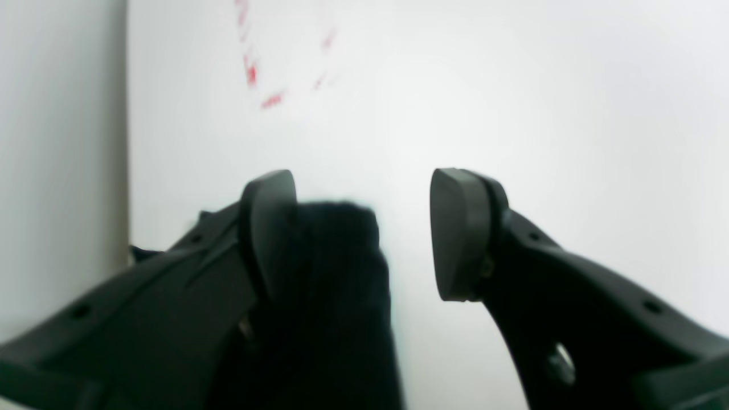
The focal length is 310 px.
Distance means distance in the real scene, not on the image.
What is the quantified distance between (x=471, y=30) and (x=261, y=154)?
18.4 centimetres

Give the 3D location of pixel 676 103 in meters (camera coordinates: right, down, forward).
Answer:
(0.169, -0.058, 0.168)

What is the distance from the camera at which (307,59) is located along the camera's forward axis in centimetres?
25.5

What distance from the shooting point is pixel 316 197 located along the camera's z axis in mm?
233

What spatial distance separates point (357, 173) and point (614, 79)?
6.57 inches

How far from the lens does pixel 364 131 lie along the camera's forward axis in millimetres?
229

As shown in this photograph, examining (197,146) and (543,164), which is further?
(197,146)

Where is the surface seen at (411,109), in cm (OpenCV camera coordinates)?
(2.9, -7.0, 21.9)

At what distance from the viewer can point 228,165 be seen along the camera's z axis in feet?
0.881

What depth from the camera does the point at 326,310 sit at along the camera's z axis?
20.3 cm

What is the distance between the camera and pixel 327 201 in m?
0.228

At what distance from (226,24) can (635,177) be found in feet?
1.144

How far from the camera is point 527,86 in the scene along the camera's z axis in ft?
0.639

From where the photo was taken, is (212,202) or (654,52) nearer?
(654,52)

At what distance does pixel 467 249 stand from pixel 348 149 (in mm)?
164

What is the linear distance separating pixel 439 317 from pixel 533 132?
12.8 cm

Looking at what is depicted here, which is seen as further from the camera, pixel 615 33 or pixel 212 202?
pixel 212 202

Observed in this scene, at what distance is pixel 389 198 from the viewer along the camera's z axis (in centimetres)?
21.6

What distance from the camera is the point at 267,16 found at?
277 mm

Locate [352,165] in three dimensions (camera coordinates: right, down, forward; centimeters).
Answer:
(-1.3, -3.2, 22.8)

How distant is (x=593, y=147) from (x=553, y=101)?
37 mm
